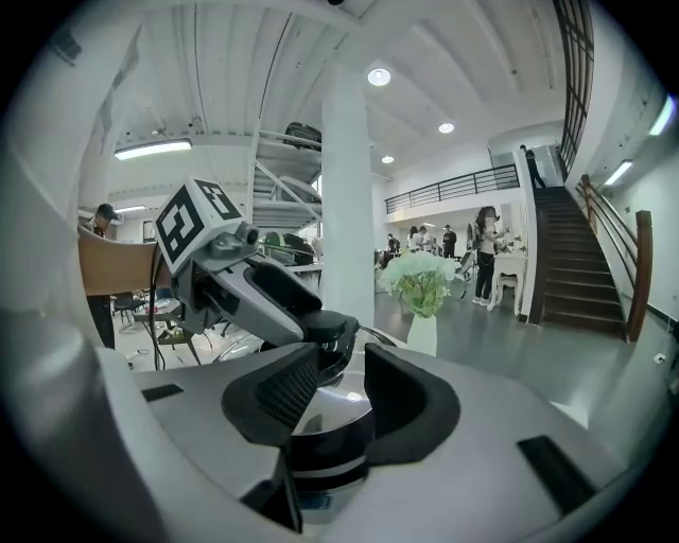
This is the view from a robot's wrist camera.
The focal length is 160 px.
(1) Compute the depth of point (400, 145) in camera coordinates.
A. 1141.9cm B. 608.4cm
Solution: B
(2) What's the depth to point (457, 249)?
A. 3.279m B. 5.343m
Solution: B
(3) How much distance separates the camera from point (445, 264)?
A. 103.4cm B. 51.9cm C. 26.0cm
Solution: C
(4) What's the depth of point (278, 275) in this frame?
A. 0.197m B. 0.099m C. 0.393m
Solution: A
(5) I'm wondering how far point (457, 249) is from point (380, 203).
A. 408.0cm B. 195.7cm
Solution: A
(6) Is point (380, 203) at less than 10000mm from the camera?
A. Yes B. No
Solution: A
